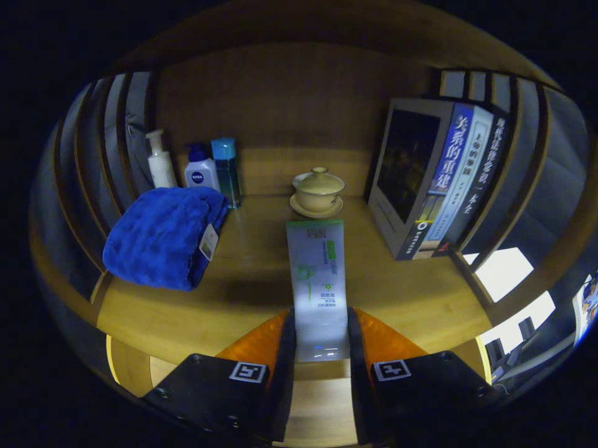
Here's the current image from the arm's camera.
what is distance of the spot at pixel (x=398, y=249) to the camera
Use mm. The spot at pixel (x=398, y=249) sits about 263 mm away.
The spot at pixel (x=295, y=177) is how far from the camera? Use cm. It's roughly 40.0 cm from the lens.
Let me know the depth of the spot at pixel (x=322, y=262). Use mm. Looks like 132 mm.
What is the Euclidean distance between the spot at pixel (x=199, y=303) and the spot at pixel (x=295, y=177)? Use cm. About 31.0 cm apart.
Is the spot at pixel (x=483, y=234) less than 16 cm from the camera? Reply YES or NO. NO
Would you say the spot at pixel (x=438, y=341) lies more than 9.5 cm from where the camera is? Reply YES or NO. YES
